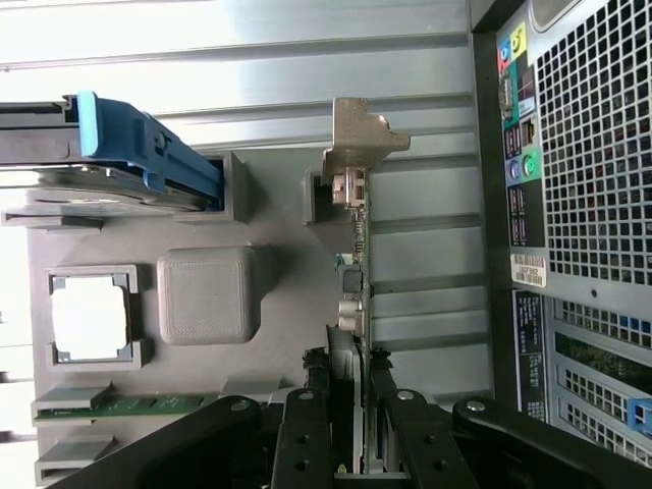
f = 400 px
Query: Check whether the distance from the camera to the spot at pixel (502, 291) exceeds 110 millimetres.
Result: Yes.
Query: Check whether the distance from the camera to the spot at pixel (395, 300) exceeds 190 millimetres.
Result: Yes.
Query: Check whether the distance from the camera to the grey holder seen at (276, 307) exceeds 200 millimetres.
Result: Yes.
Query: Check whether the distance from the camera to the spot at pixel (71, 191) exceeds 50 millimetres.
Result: Yes.
